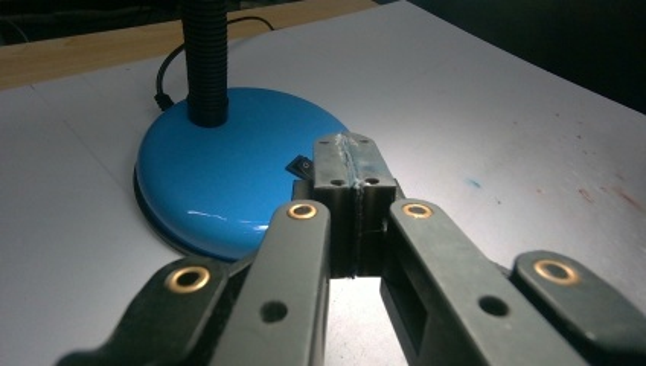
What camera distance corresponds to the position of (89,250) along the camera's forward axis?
16.3 centimetres

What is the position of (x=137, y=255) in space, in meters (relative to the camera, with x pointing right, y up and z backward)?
(-0.094, -0.036, -0.166)

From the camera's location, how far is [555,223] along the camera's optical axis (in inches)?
9.72

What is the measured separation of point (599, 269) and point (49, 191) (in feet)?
1.136

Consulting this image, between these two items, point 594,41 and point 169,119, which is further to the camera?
point 594,41

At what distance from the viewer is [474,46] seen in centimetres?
47.3

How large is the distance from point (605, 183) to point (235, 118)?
1.066ft

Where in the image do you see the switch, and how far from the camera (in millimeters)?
(302, 165), 197 millimeters

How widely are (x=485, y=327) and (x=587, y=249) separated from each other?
0.251 meters

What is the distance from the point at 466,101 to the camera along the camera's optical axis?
0.352 m

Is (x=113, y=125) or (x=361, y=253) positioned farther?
(x=113, y=125)

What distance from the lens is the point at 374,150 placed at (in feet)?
0.348

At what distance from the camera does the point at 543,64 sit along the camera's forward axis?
499 millimetres

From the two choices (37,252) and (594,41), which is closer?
(37,252)

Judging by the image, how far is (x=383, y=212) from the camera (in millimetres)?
88

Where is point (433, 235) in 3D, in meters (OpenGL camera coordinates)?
(0.023, -0.011, -0.068)

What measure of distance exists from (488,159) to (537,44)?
0.335m

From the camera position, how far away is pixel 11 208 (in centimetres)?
17.0
